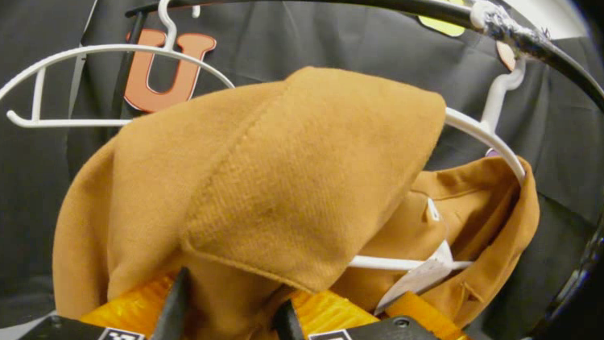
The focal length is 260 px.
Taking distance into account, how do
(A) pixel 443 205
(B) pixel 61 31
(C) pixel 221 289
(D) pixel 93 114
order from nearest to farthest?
(C) pixel 221 289 → (A) pixel 443 205 → (B) pixel 61 31 → (D) pixel 93 114

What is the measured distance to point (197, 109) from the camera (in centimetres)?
8.0

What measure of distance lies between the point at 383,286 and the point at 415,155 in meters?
0.093

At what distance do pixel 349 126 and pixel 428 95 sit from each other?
46mm

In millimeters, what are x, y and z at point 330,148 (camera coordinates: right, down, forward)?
(8, -7, 71)

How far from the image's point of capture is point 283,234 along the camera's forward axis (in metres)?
0.068

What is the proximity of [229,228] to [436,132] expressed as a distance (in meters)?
0.079

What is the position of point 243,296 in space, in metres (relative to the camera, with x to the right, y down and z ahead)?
(-0.021, 0.061, 0.095)

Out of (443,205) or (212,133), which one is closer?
(212,133)

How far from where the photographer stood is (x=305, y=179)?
0.067m

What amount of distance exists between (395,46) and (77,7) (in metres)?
0.909

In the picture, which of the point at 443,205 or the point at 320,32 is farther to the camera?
the point at 320,32

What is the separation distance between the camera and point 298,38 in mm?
561

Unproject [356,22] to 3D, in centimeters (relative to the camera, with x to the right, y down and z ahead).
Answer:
(16.4, -40.8, 53.9)

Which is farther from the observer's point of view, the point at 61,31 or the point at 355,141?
the point at 61,31

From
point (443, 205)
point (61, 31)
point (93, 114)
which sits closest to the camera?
point (443, 205)

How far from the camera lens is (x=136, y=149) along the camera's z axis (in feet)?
0.244

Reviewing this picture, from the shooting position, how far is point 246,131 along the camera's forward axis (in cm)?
6.8

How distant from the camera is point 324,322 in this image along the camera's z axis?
7.9cm

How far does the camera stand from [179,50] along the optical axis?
57.8 centimetres

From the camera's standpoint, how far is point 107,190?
8.3 cm

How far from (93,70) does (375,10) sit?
2.773ft

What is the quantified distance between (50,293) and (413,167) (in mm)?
1298
